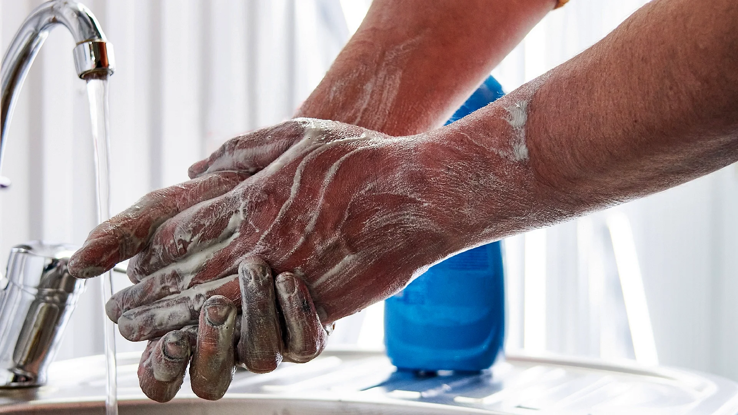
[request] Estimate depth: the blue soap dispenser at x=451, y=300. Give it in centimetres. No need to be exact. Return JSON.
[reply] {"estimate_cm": 66}
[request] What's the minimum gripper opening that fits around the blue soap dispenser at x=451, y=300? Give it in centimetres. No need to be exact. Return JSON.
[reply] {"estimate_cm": 7}
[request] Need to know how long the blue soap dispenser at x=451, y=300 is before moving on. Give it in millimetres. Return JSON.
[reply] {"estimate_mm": 195}
